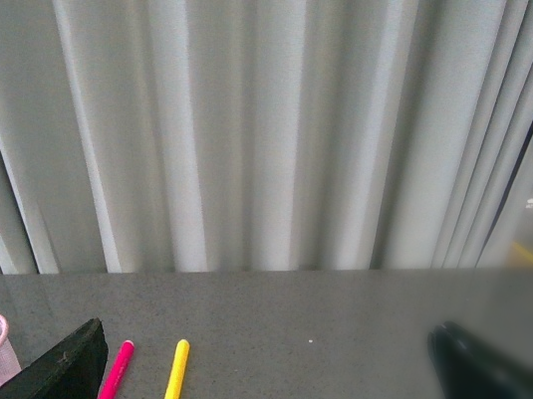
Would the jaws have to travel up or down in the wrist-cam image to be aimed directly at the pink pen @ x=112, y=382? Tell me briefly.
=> Direction: down.
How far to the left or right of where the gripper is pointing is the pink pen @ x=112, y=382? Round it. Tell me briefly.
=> Approximately 14 centimetres to the left.
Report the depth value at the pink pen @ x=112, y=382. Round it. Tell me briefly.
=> About 44 centimetres.
